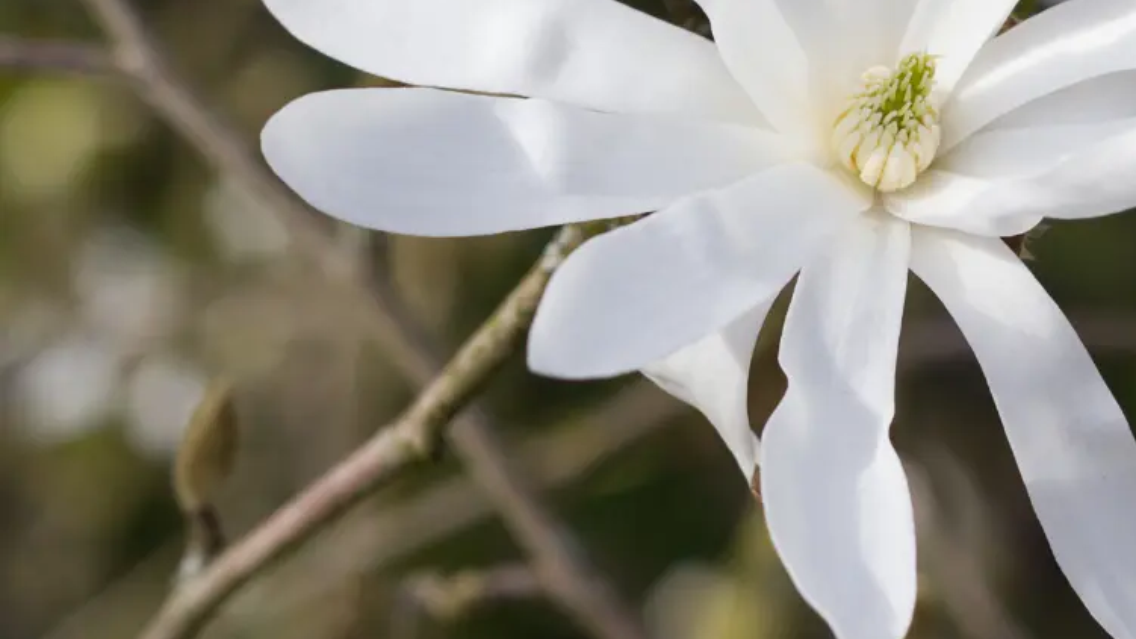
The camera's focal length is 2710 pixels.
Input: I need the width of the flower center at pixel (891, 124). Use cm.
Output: 0.8 cm
